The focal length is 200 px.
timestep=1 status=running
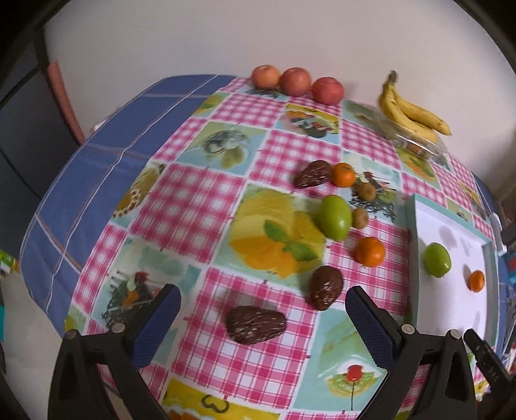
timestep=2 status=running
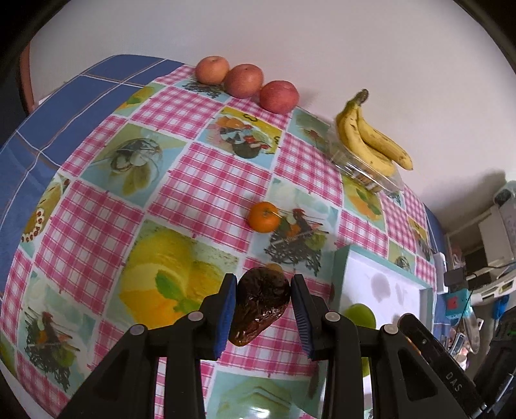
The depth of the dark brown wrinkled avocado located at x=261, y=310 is 10.8 centimeters.
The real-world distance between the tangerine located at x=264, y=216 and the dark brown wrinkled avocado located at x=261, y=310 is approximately 12.2 centimeters.
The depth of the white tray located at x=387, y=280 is 28.7 centimeters.
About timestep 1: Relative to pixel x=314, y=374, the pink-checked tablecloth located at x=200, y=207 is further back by 8.6 centimeters.
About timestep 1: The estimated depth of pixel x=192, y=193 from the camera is 24.8 centimeters.
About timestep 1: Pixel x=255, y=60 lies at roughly 40.1 centimeters from the camera.
